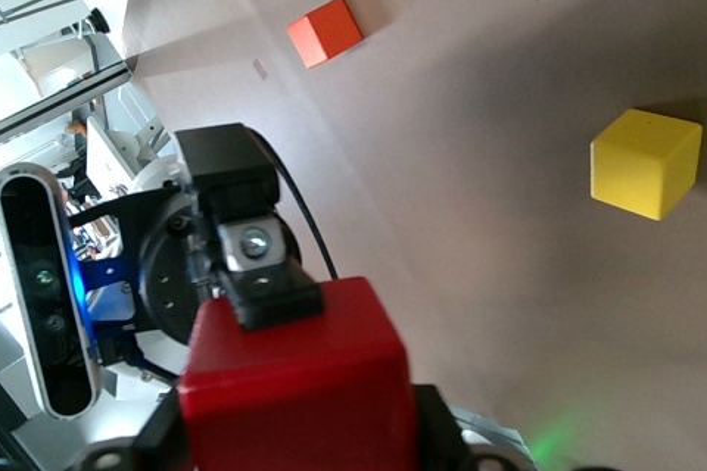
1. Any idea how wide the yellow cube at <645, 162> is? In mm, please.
My estimate is 69 millimeters.
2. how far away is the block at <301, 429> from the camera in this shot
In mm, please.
Roughly 133 millimeters.
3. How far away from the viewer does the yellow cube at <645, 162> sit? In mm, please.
Somewhere near 338 millimeters.
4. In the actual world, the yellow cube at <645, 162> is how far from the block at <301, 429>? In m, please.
0.289 meters
